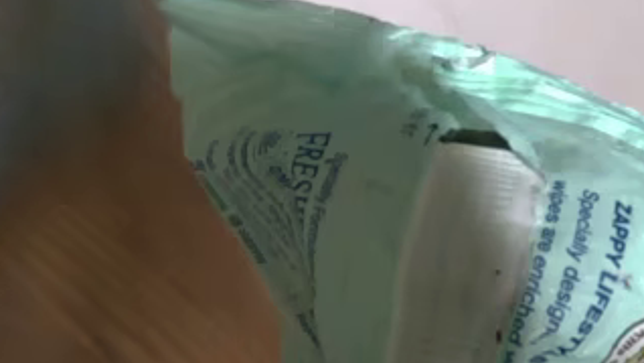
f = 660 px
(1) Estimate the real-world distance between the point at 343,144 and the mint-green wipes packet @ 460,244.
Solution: Roughly 2.2cm in a straight line.
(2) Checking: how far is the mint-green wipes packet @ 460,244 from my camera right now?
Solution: That's 6.0cm.
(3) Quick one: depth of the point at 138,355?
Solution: 46.3cm or so.
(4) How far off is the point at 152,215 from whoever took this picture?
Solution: I'd say 50.8cm.
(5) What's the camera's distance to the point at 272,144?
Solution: 8.9cm, roughly.
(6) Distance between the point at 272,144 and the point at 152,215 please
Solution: My estimate is 43.6cm.
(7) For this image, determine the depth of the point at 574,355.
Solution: Roughly 6.8cm.
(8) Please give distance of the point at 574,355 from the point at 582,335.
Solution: Approximately 0.2cm.
